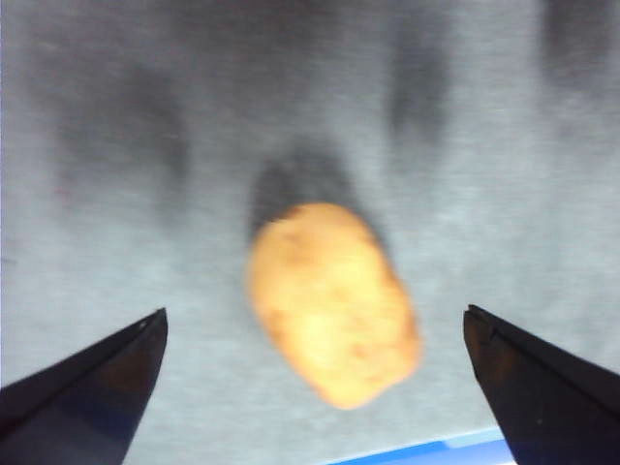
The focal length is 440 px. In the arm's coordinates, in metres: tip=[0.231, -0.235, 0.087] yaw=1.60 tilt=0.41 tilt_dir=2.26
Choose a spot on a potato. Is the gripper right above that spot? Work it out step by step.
Potato: at (330, 302)
Where the gripper would land: (291, 298)
Offset right in the image ≈ 0.015 m
Offset up in the image ≈ -0.002 m
Image right, in the arm's axes = (cos(yaw), sin(yaw)) = (cos(1.60), sin(1.60)) = (-0.029, 1.000)
Image up, in the arm's axes = (-sin(yaw), cos(yaw)) = (-1.000, -0.029)
Move = offset right × image right + offset up × image up = 0.015 × (-0.029, 1.000) + (-0.002) × (-1.000, -0.029) = (0.002, 0.015) m
Target = tip + move = (0.231, -0.235) + (0.002, 0.015) = (0.233, -0.220) m
Distance to move = √(0.002² + 0.015²) = 0.015 m
Lined up (within 0.02 m)? 0.015 < 0.02, so yes
